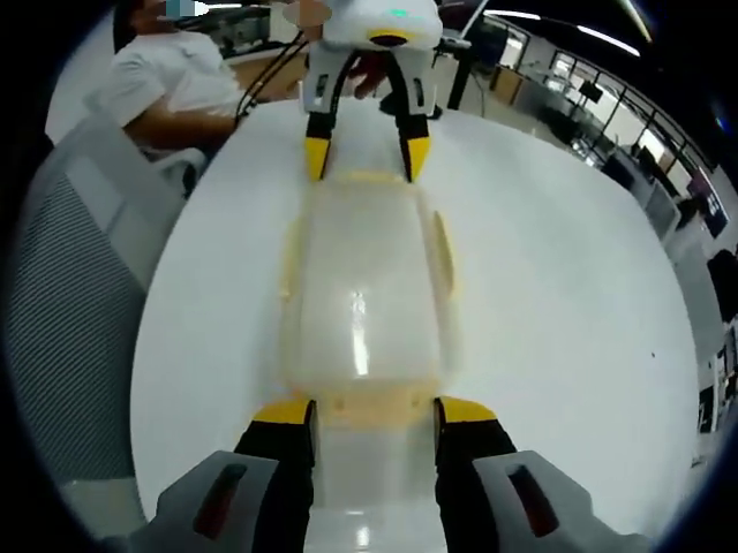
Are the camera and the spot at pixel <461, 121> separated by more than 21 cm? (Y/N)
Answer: Y.
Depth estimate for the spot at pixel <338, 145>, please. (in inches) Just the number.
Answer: 10
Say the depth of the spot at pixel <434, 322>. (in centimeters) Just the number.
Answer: 16
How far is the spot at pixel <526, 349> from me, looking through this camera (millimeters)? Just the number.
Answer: 152
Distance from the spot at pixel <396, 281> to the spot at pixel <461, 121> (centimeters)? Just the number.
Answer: 37
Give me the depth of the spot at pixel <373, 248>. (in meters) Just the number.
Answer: 0.18
